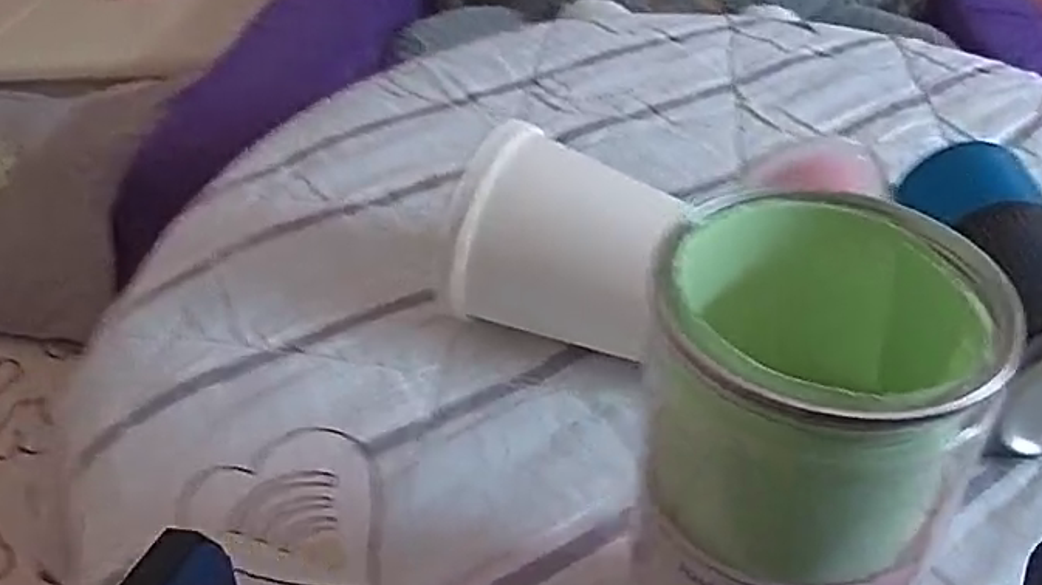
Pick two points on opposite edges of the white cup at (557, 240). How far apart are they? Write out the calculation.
True span: about 6.4 cm
Edge pixels: (529, 333), (585, 154)
Apparent span = sqrt((585 - 529)^2 + (333 - 154)^2) = 188 px
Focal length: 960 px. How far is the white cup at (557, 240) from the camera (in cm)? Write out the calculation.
Depth = focal length * true span / apparent span = 960 * 6.4 / 188 = 32.7 cm
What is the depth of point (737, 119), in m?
0.488
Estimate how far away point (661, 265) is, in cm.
17.1
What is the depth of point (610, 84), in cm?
51.1
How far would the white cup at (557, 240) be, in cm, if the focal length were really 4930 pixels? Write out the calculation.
Depth = focal length * true span / apparent span = 4930 * 6.4 / 188 = 167.8 cm
